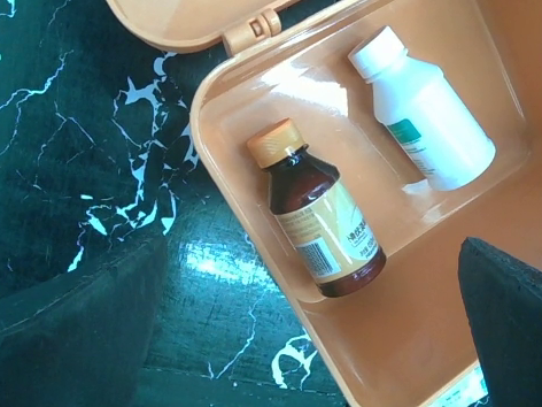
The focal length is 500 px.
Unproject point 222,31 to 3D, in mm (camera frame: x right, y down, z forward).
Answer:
(-16, -56, 162)

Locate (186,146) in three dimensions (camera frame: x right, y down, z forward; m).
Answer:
(-0.047, -0.033, 0.290)

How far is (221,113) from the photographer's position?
0.944ft

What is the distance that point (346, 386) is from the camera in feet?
0.612

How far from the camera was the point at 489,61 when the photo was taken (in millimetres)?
314

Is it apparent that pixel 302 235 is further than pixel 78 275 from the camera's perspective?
Yes

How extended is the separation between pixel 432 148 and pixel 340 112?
2.39 inches

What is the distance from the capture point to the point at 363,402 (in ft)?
0.634

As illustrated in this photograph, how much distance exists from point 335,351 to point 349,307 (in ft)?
0.225

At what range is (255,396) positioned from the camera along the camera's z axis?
32.1 cm

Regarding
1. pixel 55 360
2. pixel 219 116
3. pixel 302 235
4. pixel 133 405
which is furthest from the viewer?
pixel 133 405

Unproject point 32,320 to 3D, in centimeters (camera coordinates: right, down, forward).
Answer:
(-3.9, 1.9, 8.6)

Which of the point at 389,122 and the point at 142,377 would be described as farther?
the point at 142,377

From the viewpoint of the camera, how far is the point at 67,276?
11.1 centimetres

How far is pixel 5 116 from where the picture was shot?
270 millimetres

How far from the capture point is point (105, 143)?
0.921 ft

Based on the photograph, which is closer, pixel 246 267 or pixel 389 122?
pixel 389 122

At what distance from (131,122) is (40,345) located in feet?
0.689

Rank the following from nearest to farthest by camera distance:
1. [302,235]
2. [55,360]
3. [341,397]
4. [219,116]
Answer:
[55,360] → [302,235] → [219,116] → [341,397]

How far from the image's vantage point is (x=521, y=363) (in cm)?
10.0

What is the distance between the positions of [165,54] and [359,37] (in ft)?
0.377

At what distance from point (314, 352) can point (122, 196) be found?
15.4 centimetres

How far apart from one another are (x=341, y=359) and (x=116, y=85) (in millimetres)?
185
